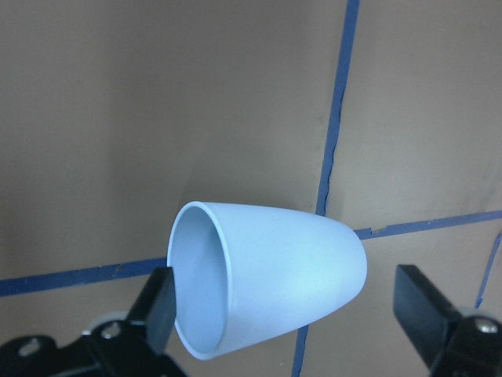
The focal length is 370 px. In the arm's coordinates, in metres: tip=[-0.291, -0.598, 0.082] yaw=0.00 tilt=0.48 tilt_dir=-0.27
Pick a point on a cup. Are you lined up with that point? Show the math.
Cup: at (262, 271)
Where the gripper would land: (270, 263)
Gap right in the picture ≈ -0.005 m
Gap up in the picture ≈ -0.002 m
Picture right, in the arm's axes = (cos(yaw), sin(yaw)) = (cos(0.00), sin(0.00)) = (1.000, 0.000)
Picture up, in the arm's axes = (-sin(yaw), cos(yaw)) = (0.000, 1.000)
Move = gap right × picture right + gap up × picture up = -0.005 × (1.000, 0.000) + (-0.002) × (0.000, 1.000) = (-0.005, -0.002) m
Goal = tip + move = (-0.291, -0.598) + (-0.005, -0.002) = (-0.296, -0.600) m
Distance to move = √((-0.005)² + (-0.002)²) = 0.005 m
Lined up (within 0.02 m)? 0.005 < 0.02, so yes
